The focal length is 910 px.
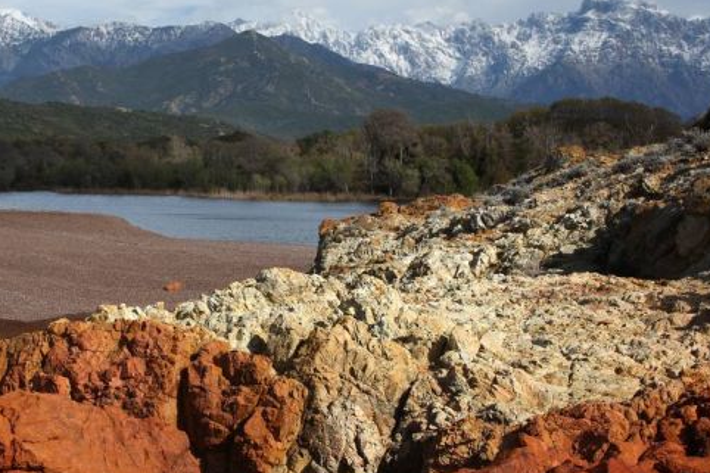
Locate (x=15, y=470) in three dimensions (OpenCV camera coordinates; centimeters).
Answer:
(-258, 179, 665)

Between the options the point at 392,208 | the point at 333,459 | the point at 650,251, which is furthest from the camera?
the point at 392,208

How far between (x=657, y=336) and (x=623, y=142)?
62.6 m

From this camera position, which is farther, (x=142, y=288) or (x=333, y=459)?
(x=142, y=288)

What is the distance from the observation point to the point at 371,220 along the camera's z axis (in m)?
22.6

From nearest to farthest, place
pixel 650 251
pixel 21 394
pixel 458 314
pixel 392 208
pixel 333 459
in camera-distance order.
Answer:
1. pixel 21 394
2. pixel 333 459
3. pixel 458 314
4. pixel 650 251
5. pixel 392 208

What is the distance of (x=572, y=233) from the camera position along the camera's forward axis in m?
17.8

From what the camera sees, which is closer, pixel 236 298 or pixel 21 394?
pixel 21 394

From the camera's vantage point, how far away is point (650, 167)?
2096 cm

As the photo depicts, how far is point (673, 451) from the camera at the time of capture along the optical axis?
7556 millimetres

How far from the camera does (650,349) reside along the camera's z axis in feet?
33.9

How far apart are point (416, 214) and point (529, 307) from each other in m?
10.9

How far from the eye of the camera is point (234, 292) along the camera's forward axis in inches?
491

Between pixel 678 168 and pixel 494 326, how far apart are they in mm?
10258

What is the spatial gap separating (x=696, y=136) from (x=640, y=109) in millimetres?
59573

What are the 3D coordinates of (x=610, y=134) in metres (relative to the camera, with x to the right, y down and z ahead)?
(18.87, -7.52, 72.08)

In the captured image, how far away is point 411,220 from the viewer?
22194 mm

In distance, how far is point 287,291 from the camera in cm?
1290

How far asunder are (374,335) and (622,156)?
15.7m

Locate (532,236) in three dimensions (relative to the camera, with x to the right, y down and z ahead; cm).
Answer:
(330, 2, 1787)

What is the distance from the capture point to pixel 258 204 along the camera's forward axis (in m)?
76.0

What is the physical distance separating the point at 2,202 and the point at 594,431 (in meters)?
65.8

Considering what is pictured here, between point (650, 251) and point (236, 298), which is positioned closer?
point (236, 298)
